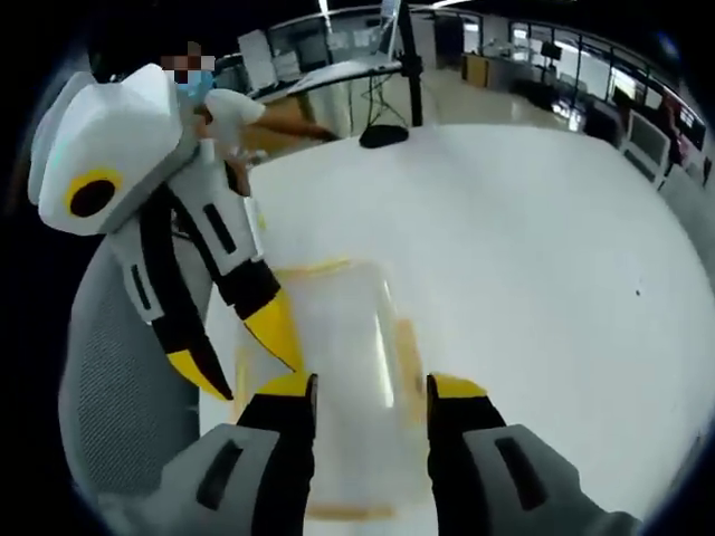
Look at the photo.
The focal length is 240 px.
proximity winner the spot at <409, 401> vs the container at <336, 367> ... the spot at <409, 401>
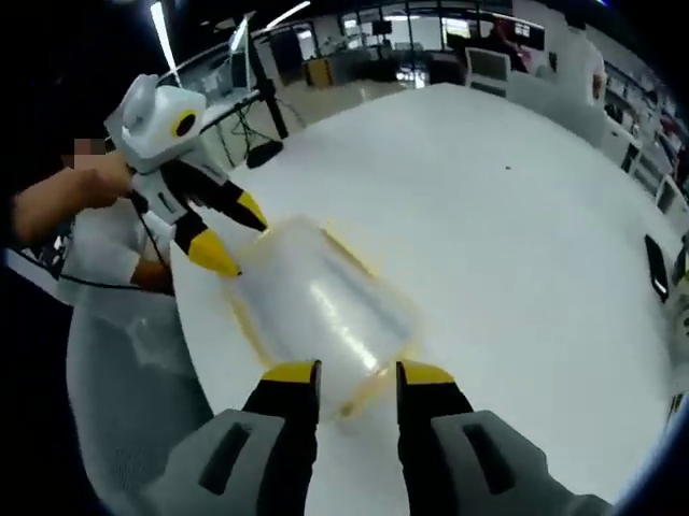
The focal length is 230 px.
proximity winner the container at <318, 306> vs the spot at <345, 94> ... the container at <318, 306>
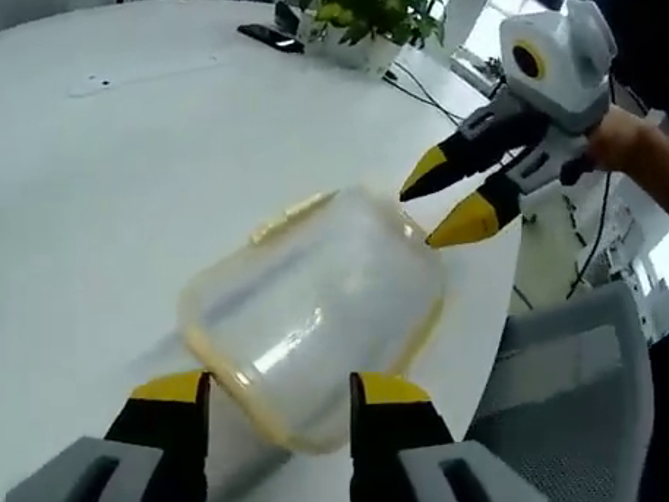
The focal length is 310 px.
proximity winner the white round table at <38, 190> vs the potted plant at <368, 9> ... the white round table
